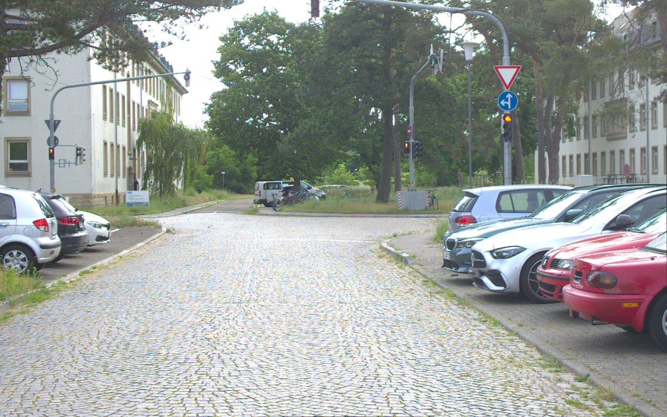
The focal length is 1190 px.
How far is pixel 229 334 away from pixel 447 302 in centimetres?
471

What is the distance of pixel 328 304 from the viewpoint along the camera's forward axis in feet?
48.9

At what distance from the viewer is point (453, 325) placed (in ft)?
42.6

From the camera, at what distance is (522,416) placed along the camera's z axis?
8.00 meters

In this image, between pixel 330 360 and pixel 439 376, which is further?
pixel 330 360

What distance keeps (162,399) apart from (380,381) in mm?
1842

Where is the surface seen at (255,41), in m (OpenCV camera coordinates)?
(-5.01, -10.74, 79.00)

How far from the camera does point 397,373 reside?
962 cm

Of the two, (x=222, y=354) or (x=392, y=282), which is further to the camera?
(x=392, y=282)

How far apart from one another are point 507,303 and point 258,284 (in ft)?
13.2

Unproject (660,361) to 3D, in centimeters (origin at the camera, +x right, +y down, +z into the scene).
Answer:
(288, 137, 1041)

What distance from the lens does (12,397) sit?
856 cm

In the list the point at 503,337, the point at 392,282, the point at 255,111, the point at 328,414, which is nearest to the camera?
the point at 328,414

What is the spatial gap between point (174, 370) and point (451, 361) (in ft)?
8.04

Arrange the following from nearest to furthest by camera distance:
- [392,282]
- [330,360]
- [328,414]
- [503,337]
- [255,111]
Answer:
1. [328,414]
2. [330,360]
3. [503,337]
4. [392,282]
5. [255,111]

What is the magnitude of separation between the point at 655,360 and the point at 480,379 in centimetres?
209

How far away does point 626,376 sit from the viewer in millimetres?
9659

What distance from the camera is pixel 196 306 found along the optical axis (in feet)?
47.2

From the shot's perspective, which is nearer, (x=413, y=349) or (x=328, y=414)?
(x=328, y=414)

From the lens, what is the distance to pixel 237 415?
25.6 feet

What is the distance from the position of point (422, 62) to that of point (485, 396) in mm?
56317

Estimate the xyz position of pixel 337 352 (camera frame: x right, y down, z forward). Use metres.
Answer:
(0.06, 1.32, 10.64)

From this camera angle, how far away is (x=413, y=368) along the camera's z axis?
385 inches
